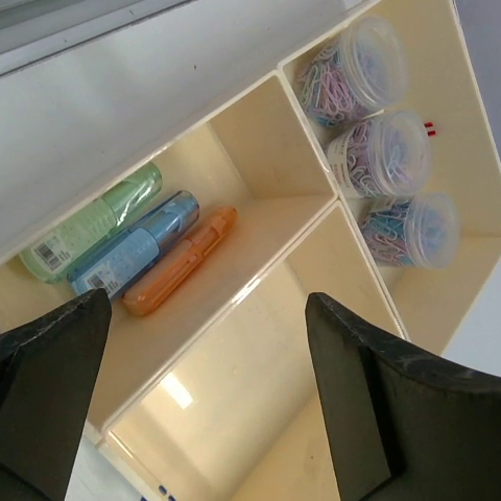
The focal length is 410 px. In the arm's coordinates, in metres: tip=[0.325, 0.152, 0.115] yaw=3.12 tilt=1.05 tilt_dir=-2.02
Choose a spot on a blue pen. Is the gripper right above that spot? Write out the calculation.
Blue pen: at (114, 266)
Where the gripper would land: (125, 289)
Error right in the picture ≈ -0.005 m
Error up in the picture ≈ 0.012 m
Picture right, in the arm's axes = (cos(yaw), sin(yaw)) = (cos(3.12), sin(3.12)) = (-1.000, 0.022)
Picture up, in the arm's axes = (-sin(yaw), cos(yaw)) = (-0.022, -1.000)
Move = error right × picture right + error up × picture up = -0.005 × (-1.000, 0.022) + 0.012 × (-0.022, -1.000) = (0.005, -0.012) m
Target = tip + move = (0.325, 0.152) + (0.005, -0.012) = (0.330, 0.140) m
Distance to move = √(0.005² + (-0.012)²) = 0.013 m
Lined up (within 0.02 m)? 0.013 < 0.02, so yes
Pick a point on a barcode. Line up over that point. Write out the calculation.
Barcode: at (44, 251)
Where the gripper would land: (125, 289)
Error right in the picture ≈ -0.039 m
Error up in the picture ≈ 0.019 m
Picture right, in the arm's axes = (cos(yaw), sin(yaw)) = (cos(3.12), sin(3.12)) = (-1.000, 0.022)
Picture up, in the arm's axes = (-sin(yaw), cos(yaw)) = (-0.022, -1.000)
Move = error right × picture right + error up × picture up = -0.039 × (-1.000, 0.022) + 0.019 × (-0.022, -1.000) = (0.039, -0.020) m
Target = tip + move = (0.325, 0.152) + (0.039, -0.020) = (0.364, 0.132) m
Distance to move = √(0.039² + (-0.020)²) = 0.044 m
Lined up before moving (within 0.02 m)? 0.044 ≥ 0.02, so no
